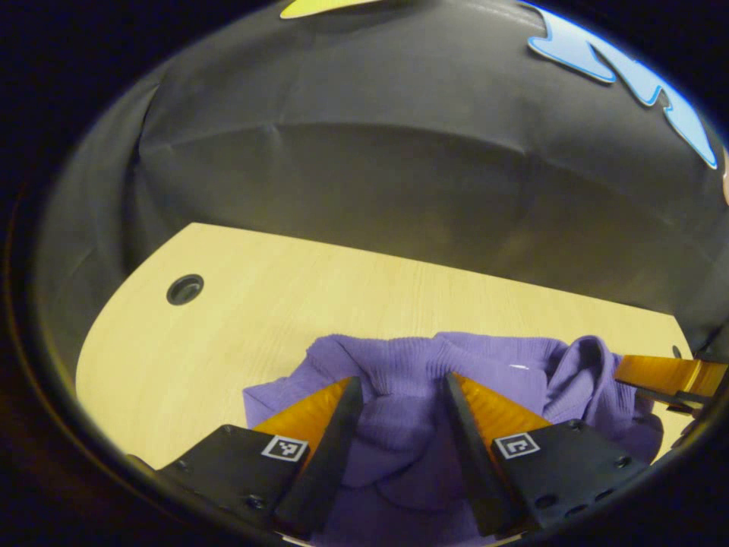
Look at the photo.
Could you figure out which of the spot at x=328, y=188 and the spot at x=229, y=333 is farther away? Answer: the spot at x=328, y=188
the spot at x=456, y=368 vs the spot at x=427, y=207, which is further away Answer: the spot at x=427, y=207
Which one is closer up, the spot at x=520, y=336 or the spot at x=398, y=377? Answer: the spot at x=398, y=377
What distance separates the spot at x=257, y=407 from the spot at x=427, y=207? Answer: about 297 millimeters
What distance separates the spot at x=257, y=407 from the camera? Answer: about 141 millimeters
